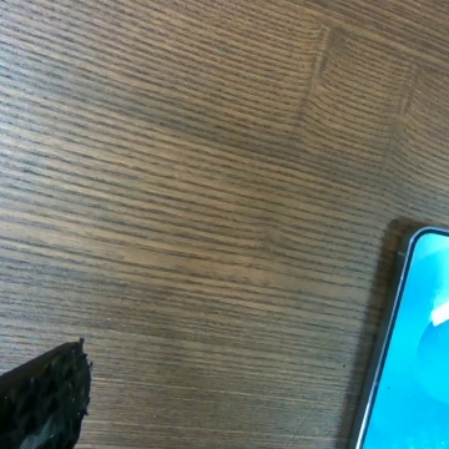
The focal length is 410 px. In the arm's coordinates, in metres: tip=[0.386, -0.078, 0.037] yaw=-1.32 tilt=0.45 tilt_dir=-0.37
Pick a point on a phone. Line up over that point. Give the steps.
Phone: pixel (440, 356)
Where the gripper would land: (243, 307)
Error right in the picture ≈ 0.077 m
Error up in the picture ≈ -0.024 m
Picture right, in the arm's axes = (cos(yaw), sin(yaw)) = (cos(-1.32), sin(-1.32)) = (0.248, -0.969)
Picture up, in the arm's axes = (-sin(yaw), cos(yaw)) = (0.969, 0.248)
Move = error right × picture right + error up × picture up = 0.077 × (0.248, -0.969) + (-0.024) × (0.969, 0.248) = (-0.004, -0.081) m
Goal = tip + move = (0.386, -0.078) + (-0.004, -0.081) = (0.382, -0.159) m
Distance to move = √((-0.004)² + (-0.081)²) = 0.081 m
Lined up before the move (within 0.02 m)? 0.081 ≥ 0.02, so no
